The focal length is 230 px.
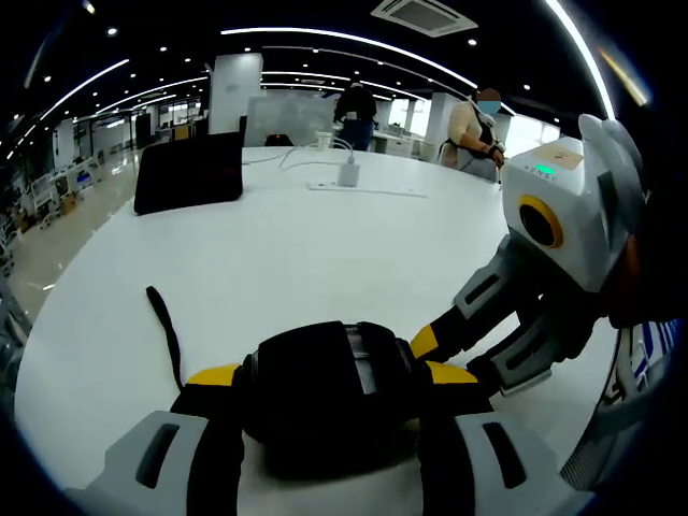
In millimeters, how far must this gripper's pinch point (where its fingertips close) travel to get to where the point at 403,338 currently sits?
95

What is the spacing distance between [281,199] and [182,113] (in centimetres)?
608.1

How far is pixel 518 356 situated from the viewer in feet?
0.28

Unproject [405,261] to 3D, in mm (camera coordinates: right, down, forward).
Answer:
(88, 0, 293)

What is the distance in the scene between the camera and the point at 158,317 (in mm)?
162

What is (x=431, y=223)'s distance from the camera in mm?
414

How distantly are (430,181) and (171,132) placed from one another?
19.828ft

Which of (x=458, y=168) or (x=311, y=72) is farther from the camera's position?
(x=311, y=72)

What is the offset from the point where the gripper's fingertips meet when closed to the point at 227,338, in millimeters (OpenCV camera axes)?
(-98, 6, 52)

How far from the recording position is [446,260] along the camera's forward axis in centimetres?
31.0

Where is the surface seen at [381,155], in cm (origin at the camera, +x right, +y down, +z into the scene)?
(21.1, -53.8, 105.0)

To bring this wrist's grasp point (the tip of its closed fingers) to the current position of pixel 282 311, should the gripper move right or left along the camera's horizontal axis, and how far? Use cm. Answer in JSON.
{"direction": "left", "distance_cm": 5.6}

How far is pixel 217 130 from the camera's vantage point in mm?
3920

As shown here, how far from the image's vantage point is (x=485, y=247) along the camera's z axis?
0.37 m

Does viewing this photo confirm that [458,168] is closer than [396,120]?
Yes

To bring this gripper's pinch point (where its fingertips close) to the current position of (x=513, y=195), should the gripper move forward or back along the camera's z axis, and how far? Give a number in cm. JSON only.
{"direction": "back", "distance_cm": 3.5}

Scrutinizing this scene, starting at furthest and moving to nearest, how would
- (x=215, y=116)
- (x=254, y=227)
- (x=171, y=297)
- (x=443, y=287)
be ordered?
(x=215, y=116) → (x=254, y=227) → (x=443, y=287) → (x=171, y=297)

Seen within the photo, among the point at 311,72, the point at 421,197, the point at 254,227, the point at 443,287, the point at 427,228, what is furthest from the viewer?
the point at 311,72

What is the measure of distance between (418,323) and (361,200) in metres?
0.31

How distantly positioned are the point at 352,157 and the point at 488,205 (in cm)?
53.0

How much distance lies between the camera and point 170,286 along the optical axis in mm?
198

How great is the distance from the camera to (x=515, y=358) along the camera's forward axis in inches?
3.41

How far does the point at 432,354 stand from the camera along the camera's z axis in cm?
13.2

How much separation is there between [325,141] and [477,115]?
3.488 ft

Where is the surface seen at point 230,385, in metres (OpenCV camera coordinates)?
(-0.044, 0.050, 0.075)

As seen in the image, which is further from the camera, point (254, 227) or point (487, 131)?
point (487, 131)
